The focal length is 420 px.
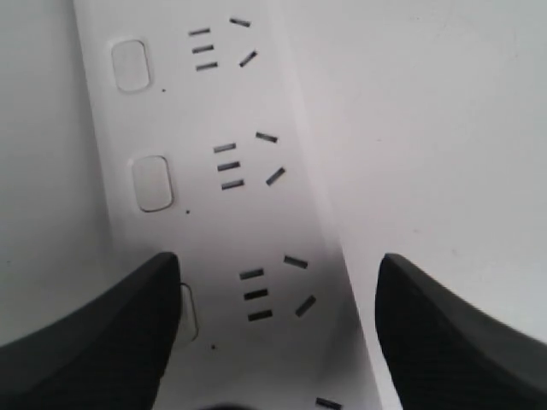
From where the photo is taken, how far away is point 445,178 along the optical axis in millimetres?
164

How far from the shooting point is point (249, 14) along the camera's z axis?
14.8 cm

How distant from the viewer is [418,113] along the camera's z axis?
169 millimetres

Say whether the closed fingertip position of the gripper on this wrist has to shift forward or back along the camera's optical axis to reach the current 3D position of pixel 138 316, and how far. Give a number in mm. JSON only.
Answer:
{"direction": "back", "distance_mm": 31}

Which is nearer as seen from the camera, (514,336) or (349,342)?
(514,336)

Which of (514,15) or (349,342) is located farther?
(514,15)

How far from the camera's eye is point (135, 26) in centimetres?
14.7

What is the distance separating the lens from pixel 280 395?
0.13 metres

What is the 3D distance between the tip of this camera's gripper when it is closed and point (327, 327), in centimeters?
2.1

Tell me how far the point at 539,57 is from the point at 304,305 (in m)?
0.14

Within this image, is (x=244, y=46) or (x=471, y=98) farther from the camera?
(x=471, y=98)

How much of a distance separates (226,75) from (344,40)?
5.9 centimetres

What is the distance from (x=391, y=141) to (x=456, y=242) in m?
0.04

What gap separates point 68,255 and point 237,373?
0.08 meters

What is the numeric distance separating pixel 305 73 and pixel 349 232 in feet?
0.22

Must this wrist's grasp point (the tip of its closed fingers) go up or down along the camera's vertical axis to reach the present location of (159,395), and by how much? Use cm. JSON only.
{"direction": "down", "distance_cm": 2.9}

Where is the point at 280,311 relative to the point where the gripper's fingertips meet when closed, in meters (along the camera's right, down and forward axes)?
(0.001, 0.005, 0.011)

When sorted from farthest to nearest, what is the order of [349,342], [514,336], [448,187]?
[448,187], [349,342], [514,336]

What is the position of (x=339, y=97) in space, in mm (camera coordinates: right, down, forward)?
(27, -36, 170)

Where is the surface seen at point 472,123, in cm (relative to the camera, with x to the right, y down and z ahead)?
(7.9, -2.6, 16.7)

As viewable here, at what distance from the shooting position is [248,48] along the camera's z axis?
0.14 meters

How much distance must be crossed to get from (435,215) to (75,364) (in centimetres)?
13.6

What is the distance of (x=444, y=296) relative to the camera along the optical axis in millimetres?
92

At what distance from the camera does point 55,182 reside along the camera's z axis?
0.17 metres

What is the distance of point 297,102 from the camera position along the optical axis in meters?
0.14

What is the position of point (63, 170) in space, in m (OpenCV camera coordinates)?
(-0.082, -0.007, 0.166)

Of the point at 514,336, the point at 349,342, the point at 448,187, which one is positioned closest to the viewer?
the point at 514,336
